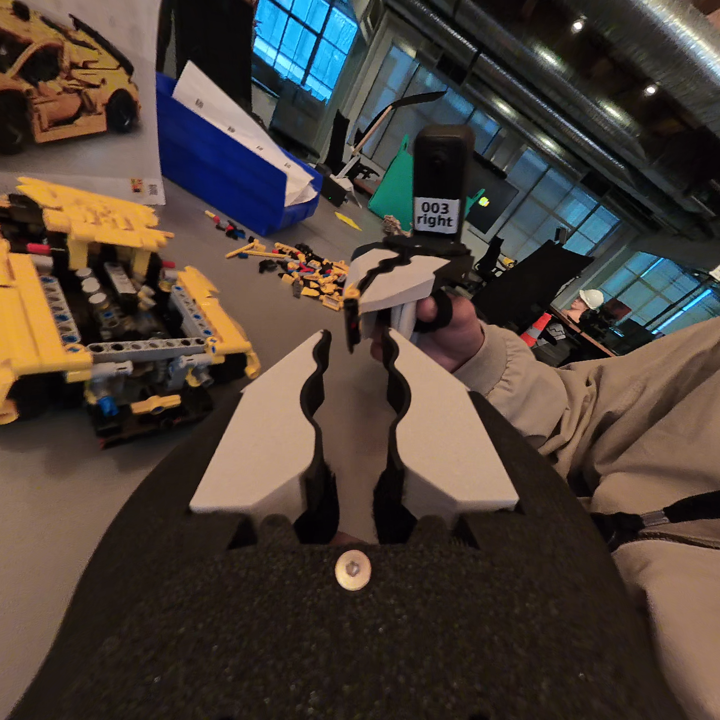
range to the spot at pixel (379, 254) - 23 cm
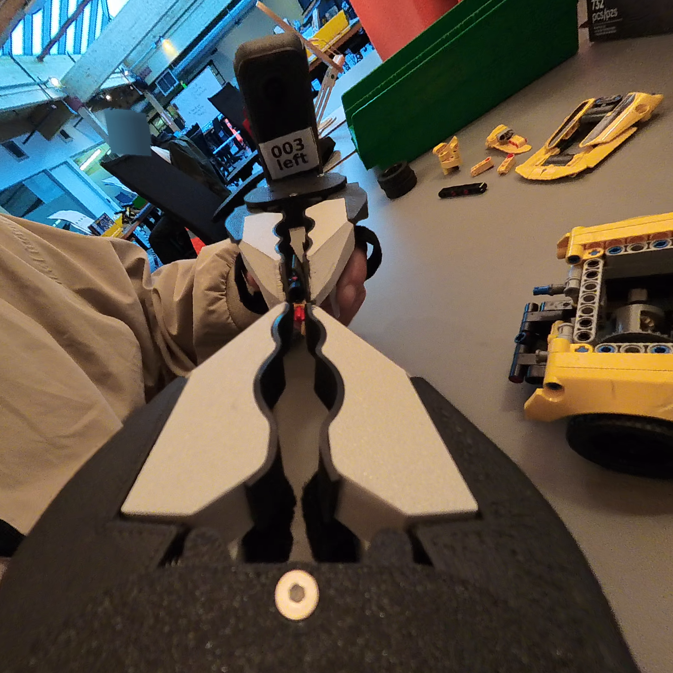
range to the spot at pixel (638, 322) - 18 cm
